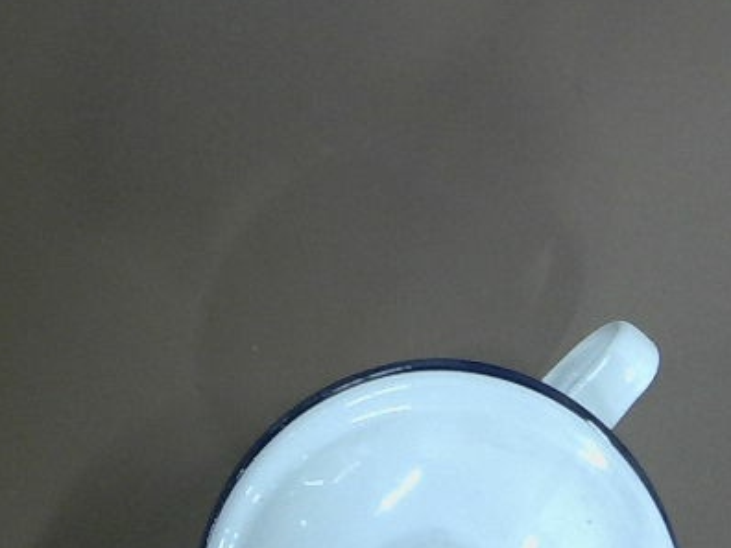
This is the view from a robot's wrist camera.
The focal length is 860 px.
Order the point at (x=120, y=539) and the point at (x=593, y=521) by distance to the camera: which is closest?

point at (x=593, y=521)

the depth at the point at (x=431, y=349), in m? Number only.

0.293

At what distance from the camera does the point at (x=355, y=100) appear, in m? Number only.

0.300

